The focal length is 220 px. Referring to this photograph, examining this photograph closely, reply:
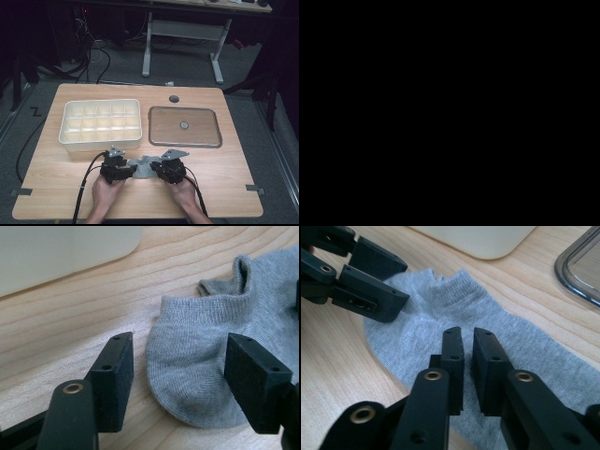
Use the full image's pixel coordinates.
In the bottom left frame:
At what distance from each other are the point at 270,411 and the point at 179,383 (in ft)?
0.227

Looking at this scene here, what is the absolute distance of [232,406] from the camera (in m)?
0.147

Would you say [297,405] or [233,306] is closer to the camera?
[297,405]

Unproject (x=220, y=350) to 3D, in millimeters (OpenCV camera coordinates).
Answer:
(52, 9, 161)

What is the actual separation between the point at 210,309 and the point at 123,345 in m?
0.096

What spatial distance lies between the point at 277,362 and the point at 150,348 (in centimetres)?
8.6

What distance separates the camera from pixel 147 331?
18.1 centimetres

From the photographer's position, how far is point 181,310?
0.543 ft

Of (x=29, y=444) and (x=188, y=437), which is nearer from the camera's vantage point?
(x=29, y=444)

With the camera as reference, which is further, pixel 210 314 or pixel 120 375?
pixel 210 314

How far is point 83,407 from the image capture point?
0.204 ft

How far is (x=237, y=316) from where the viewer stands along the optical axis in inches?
6.70

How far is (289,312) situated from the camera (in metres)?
0.196

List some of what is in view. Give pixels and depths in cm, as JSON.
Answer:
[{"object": "grey knitted ankle sock", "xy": [193, 358], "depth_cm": 15.0}]

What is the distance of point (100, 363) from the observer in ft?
0.265

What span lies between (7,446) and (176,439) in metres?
0.108

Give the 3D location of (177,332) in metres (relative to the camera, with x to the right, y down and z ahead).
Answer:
(0.019, -0.004, 0.154)

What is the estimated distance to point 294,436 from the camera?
0.067m
